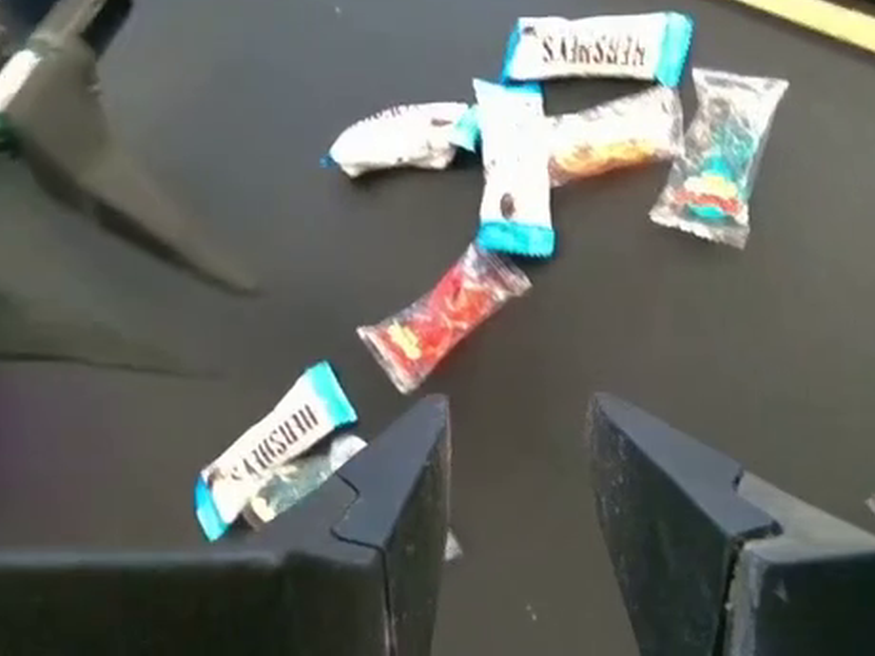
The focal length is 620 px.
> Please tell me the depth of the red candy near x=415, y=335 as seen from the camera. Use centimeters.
29.1cm
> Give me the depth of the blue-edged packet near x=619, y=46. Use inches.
11.2in
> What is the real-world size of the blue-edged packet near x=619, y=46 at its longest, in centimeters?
8.8cm
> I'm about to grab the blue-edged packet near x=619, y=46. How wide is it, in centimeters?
3.0cm
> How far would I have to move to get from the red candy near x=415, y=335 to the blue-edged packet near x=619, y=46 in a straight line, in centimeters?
16.5cm
